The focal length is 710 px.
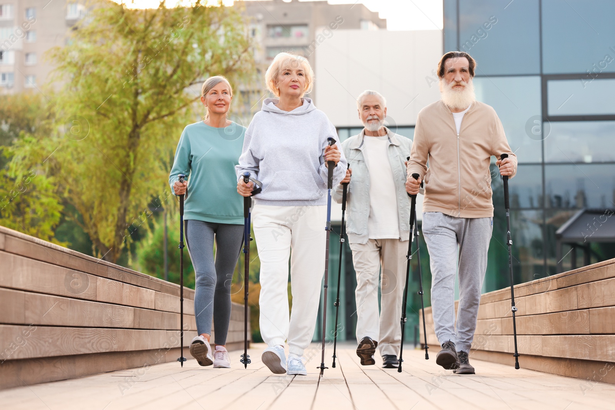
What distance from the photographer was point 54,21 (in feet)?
211

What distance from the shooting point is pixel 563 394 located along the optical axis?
359 cm

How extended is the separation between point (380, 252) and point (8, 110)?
36739mm

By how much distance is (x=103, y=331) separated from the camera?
4863 mm

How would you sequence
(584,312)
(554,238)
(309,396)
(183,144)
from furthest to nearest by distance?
(554,238), (183,144), (584,312), (309,396)

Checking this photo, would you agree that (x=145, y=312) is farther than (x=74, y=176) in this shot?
No

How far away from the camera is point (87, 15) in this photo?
15.5 meters

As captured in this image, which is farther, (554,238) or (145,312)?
(554,238)

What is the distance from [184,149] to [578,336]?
3164 millimetres

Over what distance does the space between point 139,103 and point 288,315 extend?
11.9 m

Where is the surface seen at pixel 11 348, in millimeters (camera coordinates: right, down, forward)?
(-1462, 709, 3500)

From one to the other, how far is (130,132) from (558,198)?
926 cm

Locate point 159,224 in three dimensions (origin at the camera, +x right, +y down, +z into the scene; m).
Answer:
(-6.97, 0.94, 33.38)

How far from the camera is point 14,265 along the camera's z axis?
3.59 m

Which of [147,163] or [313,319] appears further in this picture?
[147,163]

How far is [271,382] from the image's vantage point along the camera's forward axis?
13.3ft

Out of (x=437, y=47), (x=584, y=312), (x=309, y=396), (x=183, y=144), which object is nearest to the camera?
(x=309, y=396)

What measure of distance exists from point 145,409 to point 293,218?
1862mm

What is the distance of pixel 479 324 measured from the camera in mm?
7785

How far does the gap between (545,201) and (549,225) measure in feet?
1.77

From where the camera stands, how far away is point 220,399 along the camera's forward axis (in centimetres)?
326

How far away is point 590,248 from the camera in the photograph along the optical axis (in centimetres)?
1479

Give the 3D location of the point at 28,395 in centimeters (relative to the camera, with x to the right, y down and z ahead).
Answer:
(-131, 89, 333)
